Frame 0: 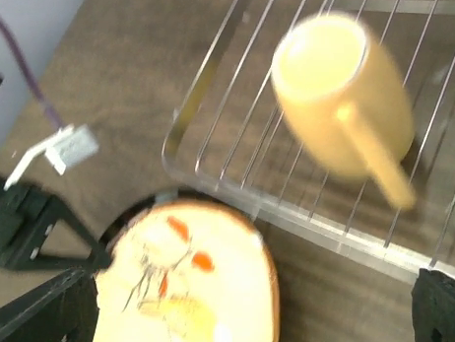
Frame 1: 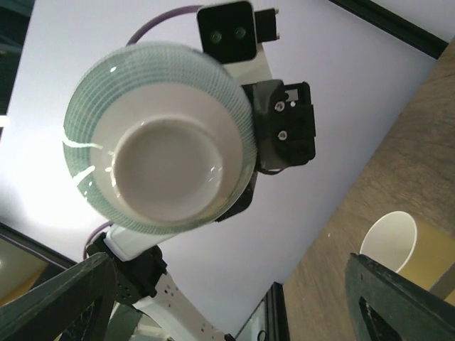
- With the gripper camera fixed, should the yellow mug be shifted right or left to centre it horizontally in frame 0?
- left
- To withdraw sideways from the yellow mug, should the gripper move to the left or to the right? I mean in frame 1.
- left
